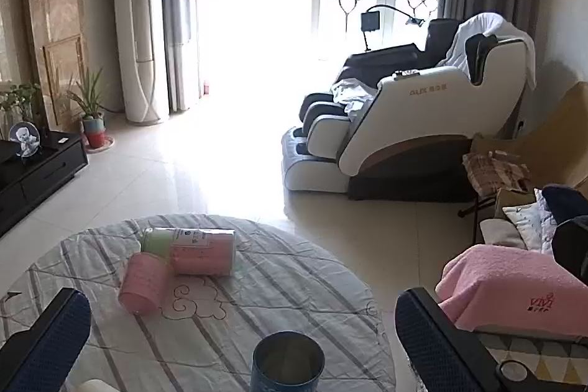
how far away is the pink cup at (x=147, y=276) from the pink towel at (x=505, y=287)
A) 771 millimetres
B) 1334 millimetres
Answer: A
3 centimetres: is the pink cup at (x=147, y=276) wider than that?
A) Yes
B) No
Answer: A
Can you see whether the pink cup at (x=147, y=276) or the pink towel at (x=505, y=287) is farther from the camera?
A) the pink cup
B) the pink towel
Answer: B
